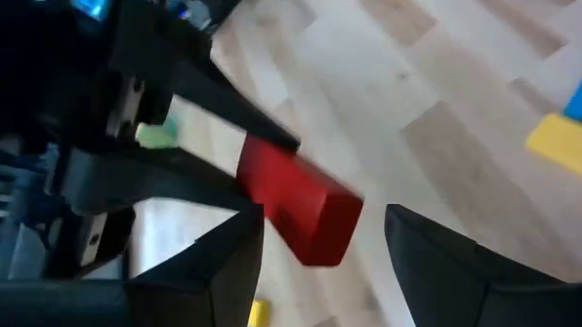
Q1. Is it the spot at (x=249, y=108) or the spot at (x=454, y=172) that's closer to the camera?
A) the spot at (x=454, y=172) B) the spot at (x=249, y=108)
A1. B

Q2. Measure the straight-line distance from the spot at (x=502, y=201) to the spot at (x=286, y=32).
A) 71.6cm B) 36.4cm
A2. B

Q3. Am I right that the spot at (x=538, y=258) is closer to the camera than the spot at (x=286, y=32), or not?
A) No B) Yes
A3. B

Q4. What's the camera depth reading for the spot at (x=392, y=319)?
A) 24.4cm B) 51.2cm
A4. A

